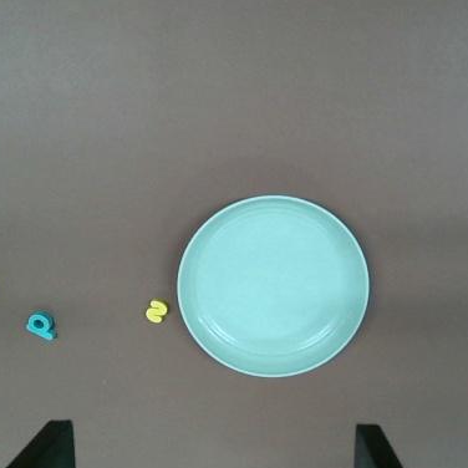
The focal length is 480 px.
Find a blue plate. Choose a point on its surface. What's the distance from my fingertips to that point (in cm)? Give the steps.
Where the fingertips would meet: at (219, 435), depth ≈ 16.4 cm
Blue plate: at (274, 275), depth ≈ 51.7 cm
Forward = object depth − fingertip depth = 51.7 − 16.4 = 35.3 cm
Right of the fingertips ≈ 3.6 cm
Down from the fingertips ≈ -4.3 cm
Straight-line distance = √(forward² + right² + down²) = √(35.3² + 3.6² + (-4.3)²) = 35.7 cm
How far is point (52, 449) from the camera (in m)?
0.133
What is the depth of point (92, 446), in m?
0.585
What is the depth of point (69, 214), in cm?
50.7
